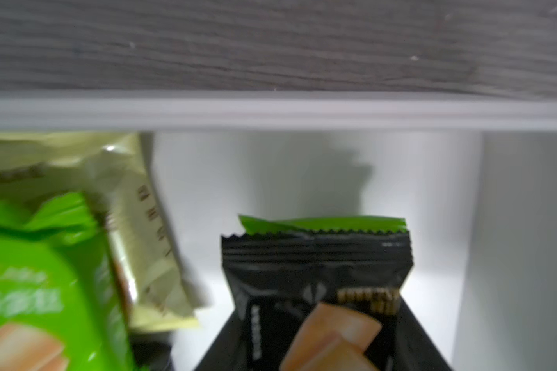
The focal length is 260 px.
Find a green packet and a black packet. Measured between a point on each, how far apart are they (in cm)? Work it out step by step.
Green packet: at (29, 321), depth ≈ 7.5 cm
Black packet: at (315, 285), depth ≈ 6.5 cm
Offset across the image ≈ 8.3 cm
Depth offset = 7.5 - 6.5 = 1.0 cm
Straight-line distance = sqrt(offset across the image^2 + depth offset^2) = sqrt(8.3^2 + 1.0^2) = 8.4 cm
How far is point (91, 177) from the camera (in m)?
0.081
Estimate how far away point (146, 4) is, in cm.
8.6
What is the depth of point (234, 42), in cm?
9.0
